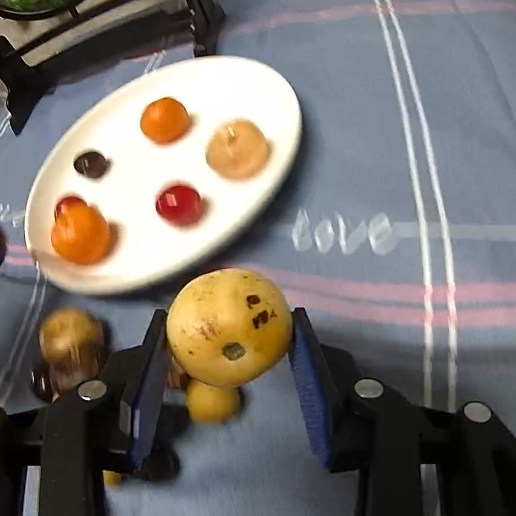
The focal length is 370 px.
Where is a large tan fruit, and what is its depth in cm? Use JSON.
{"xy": [228, 322], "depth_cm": 10.2}
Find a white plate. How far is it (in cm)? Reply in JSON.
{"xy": [218, 91], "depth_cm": 34.0}
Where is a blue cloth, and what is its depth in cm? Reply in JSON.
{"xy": [477, 221], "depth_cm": 18.6}
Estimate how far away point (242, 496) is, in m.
0.154
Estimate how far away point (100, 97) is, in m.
0.454
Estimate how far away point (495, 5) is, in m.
0.280
